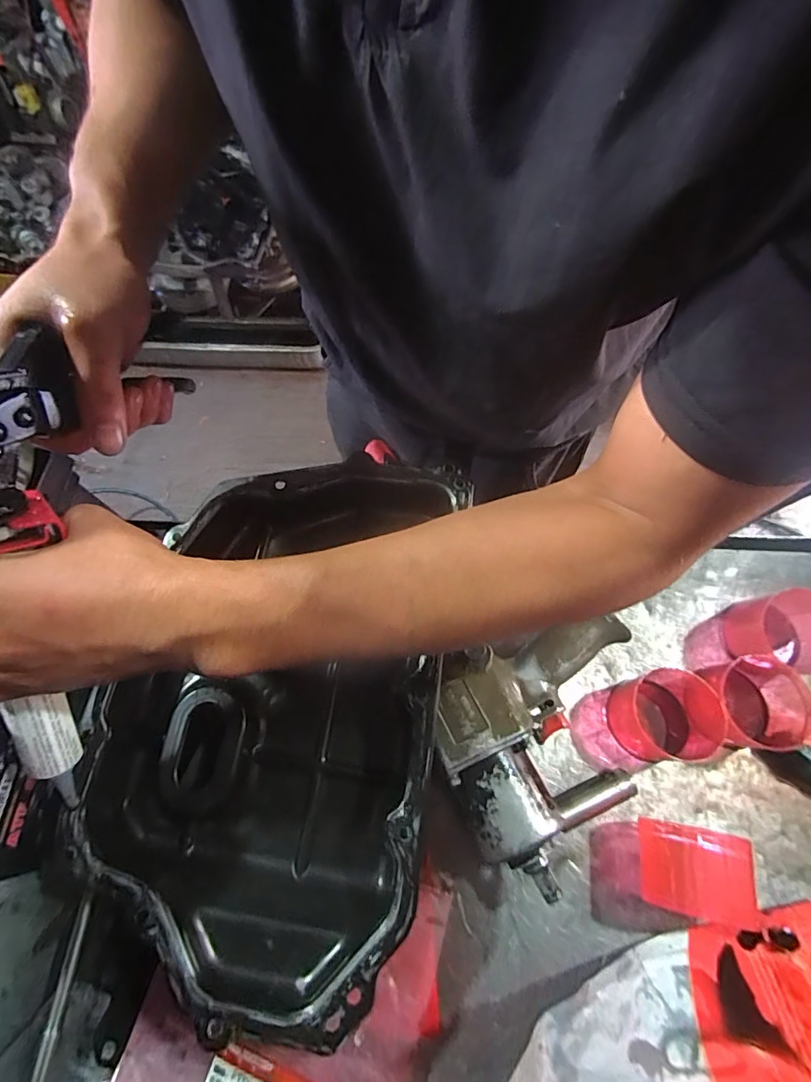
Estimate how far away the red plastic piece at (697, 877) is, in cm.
33.7
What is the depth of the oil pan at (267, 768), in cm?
36.2
